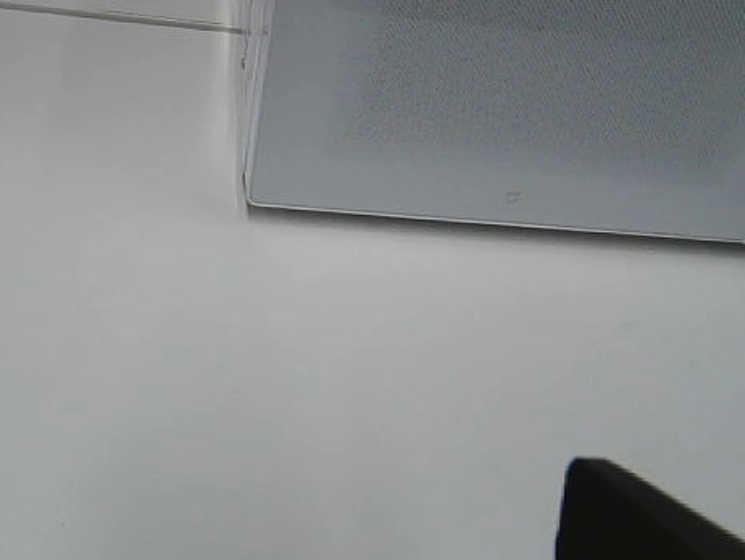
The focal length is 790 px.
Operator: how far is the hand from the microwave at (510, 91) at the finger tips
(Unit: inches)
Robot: 15.6 inches in a straight line.
